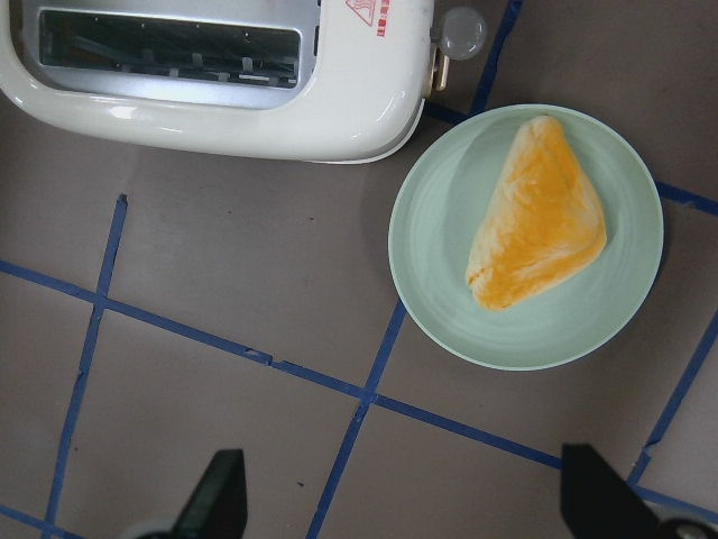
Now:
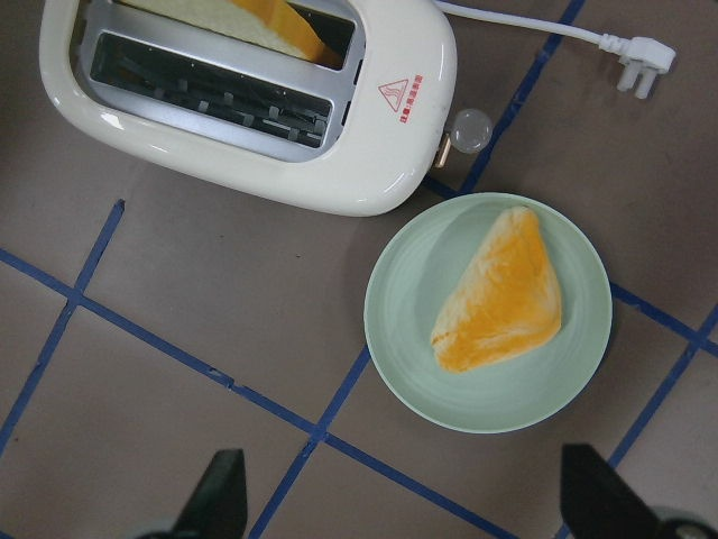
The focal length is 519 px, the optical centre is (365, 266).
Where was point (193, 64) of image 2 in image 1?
[143, 24]
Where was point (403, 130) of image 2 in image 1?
[383, 46]
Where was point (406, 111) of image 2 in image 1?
[382, 22]
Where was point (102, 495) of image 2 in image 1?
[169, 489]
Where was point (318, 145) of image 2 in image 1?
[294, 85]
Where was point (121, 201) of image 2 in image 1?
[123, 195]
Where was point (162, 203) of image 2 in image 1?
[163, 190]
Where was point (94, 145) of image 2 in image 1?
[84, 143]
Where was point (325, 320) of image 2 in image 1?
[353, 279]
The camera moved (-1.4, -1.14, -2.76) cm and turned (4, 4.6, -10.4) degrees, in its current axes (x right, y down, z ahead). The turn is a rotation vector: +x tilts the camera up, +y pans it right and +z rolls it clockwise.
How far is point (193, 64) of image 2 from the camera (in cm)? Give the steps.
Same point in image 1: (143, 24)
Lens distortion: small
With the camera's turn undone = (143, 24) rotated by (-4, -4.6, 10.4) degrees = (145, 20)
Parallax in x = 145 - 193 = -48 px
Pixels from centre = 145 - 365 = -220 px
Depth = (focal length * move right - pixels from centre * move ahead) / parallax = (519 * (-1.4) - (-220) * (-2.76)) / (-48) = (-726.6 - 607.2) / (-48) = -1333.8 / (-48) = 27.8 cm
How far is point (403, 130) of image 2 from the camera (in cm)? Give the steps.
Same point in image 1: (383, 46)
Lens distortion: small
With the camera's turn undone = (383, 46) rotated by (-4, -4.6, 10.4) degrees = (377, 91)
Parallax in y = 91 - 130 = -39 px
Pixels from centre = 91 - 266 = -175 px
Depth = (focal length * move down - pixels from centre * move ahead) / parallax = (519 * (-1.14) - (-175) * (-2.76)) / (-39) = (-591.66 - 483) / (-39) = -1074.66 / (-39) = 27.6 cm
